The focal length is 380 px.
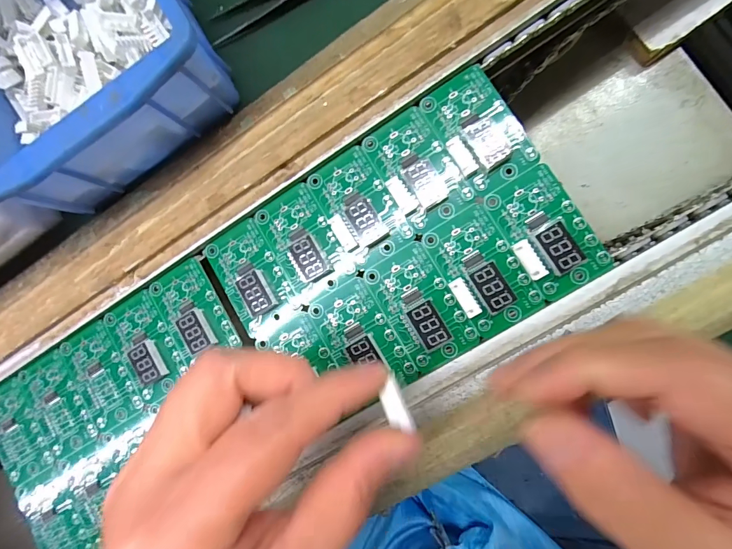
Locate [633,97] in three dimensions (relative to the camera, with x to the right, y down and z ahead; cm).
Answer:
(20.0, -13.2, 28.3)

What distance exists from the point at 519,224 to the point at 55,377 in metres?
0.294

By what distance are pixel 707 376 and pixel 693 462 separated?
0.032 metres

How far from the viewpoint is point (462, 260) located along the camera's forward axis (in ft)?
0.646

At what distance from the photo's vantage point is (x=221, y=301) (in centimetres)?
22.1

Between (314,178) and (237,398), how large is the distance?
0.131 m

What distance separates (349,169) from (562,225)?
0.113 m

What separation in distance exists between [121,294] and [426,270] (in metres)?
0.182

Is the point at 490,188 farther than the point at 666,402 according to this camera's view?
Yes

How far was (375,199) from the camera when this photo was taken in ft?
0.678

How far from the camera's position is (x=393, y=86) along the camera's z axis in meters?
0.198

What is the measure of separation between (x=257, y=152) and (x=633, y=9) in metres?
0.281

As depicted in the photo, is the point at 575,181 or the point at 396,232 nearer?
the point at 396,232

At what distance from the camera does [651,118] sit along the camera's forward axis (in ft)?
0.921

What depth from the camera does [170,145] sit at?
20.9cm

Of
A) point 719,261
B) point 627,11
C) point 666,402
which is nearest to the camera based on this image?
point 666,402

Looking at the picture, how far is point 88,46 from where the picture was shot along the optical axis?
8.26 inches

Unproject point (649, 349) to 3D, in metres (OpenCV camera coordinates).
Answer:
(0.079, 0.021, 0.106)

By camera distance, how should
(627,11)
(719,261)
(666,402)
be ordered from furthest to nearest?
(627,11), (719,261), (666,402)

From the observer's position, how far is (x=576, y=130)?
0.290m

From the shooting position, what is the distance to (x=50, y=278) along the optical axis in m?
0.230

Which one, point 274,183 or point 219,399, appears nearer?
point 219,399

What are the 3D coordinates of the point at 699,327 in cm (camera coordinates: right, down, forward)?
(14.8, 2.3, 16.8)
